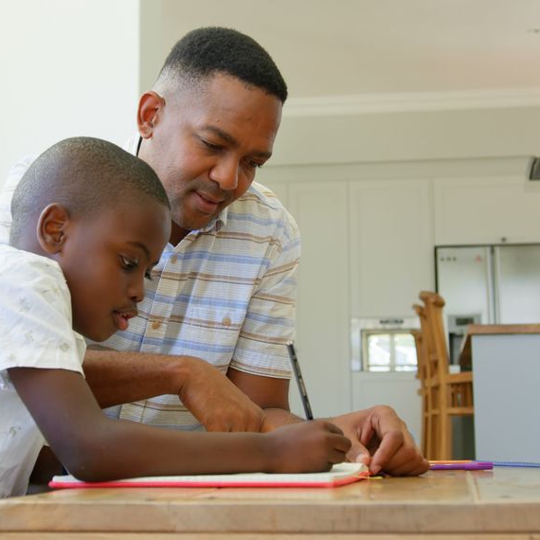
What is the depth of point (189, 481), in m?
0.779
